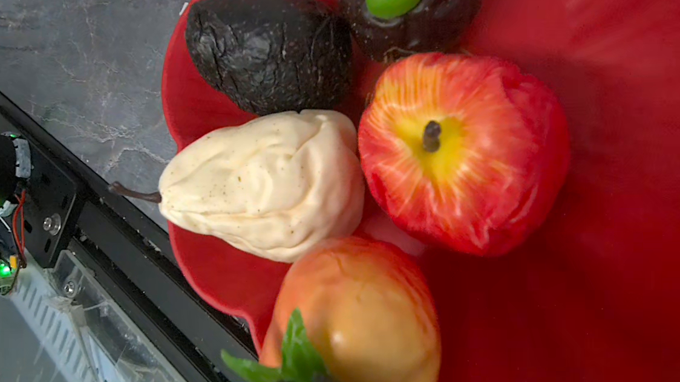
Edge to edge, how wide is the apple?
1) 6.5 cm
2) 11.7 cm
1) 6.5 cm
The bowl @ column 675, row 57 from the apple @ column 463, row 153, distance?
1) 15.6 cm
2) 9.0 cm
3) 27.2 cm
2) 9.0 cm
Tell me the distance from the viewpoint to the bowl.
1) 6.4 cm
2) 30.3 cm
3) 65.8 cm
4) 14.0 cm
4) 14.0 cm
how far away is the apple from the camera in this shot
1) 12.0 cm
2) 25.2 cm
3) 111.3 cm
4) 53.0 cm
1) 12.0 cm
